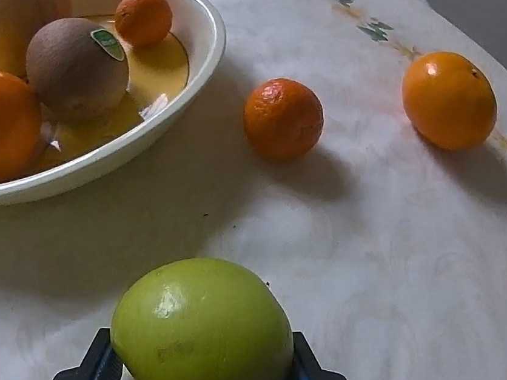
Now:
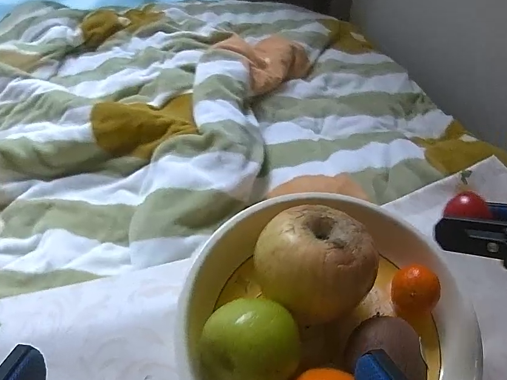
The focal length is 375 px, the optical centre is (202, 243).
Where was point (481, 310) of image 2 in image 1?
[277, 42]
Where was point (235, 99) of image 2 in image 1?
out of view
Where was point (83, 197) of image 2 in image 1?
out of view
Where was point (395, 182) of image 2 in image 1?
hidden
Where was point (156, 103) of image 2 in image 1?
hidden
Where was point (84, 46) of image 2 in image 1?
out of view
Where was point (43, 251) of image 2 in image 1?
out of view
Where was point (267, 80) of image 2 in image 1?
out of view
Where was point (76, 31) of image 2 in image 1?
out of view
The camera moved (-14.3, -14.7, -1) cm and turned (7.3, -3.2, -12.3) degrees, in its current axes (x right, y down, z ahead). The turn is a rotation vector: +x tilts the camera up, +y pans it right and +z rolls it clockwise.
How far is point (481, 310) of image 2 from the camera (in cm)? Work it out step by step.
Match in image 1: (277, 42)
Lens distortion: too large to triangulate
Depth by eye ≈ 24.2 cm
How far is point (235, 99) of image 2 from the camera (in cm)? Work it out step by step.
Match in image 1: out of view, so can't triangulate
Depth by eye ≈ 59.6 cm
